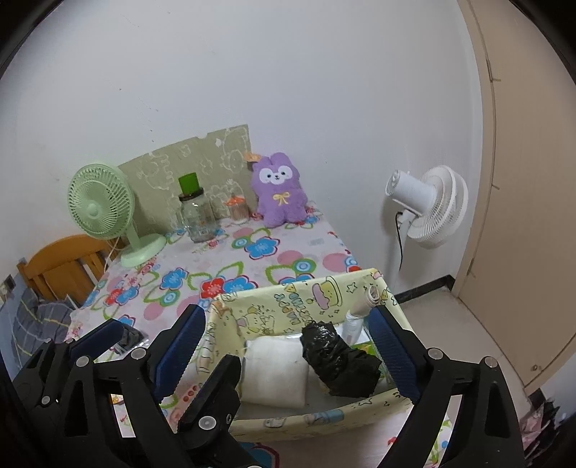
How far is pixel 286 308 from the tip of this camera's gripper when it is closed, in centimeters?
13.5

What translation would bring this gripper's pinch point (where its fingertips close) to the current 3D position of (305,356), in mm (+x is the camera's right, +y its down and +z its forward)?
(20, 83, 92)

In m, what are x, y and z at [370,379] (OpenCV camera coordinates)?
(0.078, 0.122, 0.168)

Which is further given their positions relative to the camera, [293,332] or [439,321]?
[439,321]

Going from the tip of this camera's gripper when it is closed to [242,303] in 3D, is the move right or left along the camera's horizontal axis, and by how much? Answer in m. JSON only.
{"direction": "left", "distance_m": 0.052}

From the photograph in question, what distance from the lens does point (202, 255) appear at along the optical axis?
21.08 inches

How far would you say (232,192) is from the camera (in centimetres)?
69.1

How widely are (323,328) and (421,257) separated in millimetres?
1011

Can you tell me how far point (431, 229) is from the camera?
22.43 inches

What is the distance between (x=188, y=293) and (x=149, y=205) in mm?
431

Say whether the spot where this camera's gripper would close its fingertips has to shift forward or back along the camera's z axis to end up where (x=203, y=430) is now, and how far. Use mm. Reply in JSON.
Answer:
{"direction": "back", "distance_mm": 72}

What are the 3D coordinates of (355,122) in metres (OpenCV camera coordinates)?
(0.229, -0.411, 0.628)

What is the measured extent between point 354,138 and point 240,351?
27.44 inches

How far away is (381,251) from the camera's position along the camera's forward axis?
91.1 cm

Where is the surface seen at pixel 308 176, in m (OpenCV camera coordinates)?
(0.074, -0.230, 0.704)

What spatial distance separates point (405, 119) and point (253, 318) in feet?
2.695

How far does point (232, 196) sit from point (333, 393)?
22.56 inches

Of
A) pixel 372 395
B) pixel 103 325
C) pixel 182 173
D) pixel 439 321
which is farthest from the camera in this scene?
pixel 439 321

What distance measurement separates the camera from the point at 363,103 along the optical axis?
1.946ft

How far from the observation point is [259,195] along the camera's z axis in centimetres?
60.8

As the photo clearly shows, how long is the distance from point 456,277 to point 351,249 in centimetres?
82.5

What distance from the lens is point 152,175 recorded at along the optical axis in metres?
0.605

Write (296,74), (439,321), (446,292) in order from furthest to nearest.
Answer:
1. (446,292)
2. (439,321)
3. (296,74)

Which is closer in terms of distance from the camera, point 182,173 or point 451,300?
point 182,173

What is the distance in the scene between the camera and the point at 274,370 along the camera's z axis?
0.226 meters

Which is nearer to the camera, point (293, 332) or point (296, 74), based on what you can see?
point (293, 332)

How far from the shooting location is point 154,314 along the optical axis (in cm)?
37.2
